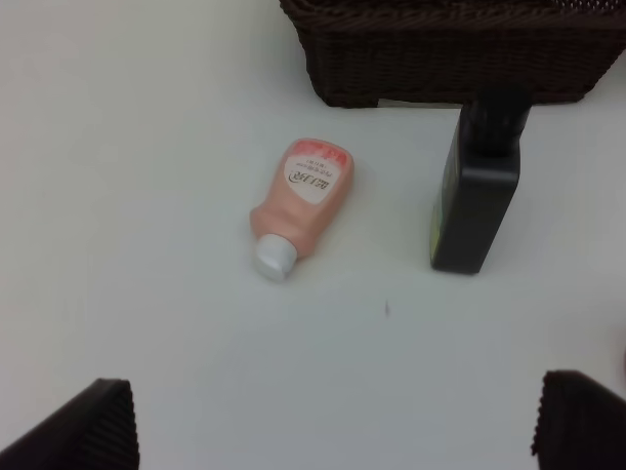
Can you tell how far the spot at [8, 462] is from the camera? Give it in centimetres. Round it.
9 centimetres
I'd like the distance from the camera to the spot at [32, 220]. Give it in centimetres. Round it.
45 centimetres
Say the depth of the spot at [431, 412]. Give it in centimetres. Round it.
38 centimetres
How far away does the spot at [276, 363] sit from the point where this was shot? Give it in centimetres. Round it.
39 centimetres
